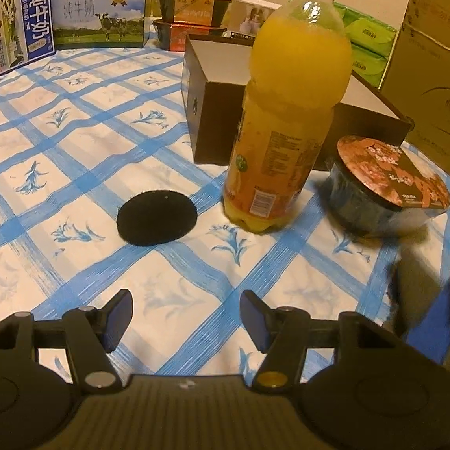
<question>For someone standing opposite the camera and facing it, is the juice bottle located at 300,62 to their right or left of the black sponge located at 156,217?</question>
<answer>Left</answer>
<question>For an observer way out past the juice bottle located at 300,62 and the black sponge located at 156,217, facing the camera, which would be the foreground object, the black sponge located at 156,217 or the juice bottle located at 300,62?</question>
<answer>The black sponge</answer>
<question>Suppose the black sponge located at 156,217 is pushed on its right side, camera view. Does it slide toward the juice bottle located at 300,62?</question>
<answer>No</answer>
<question>Hit the box located at 110,13 from its left side, as seen in the image: would it move toward the picture's middle?</question>
<answer>Yes</answer>
<question>If the photo were a map with north at the top, would the black sponge located at 156,217 be south of the juice bottle located at 300,62?</question>
<answer>Yes</answer>
<question>Is a left pan the correct fix for the box located at 110,13 being off-centre?</question>
<answer>Yes</answer>
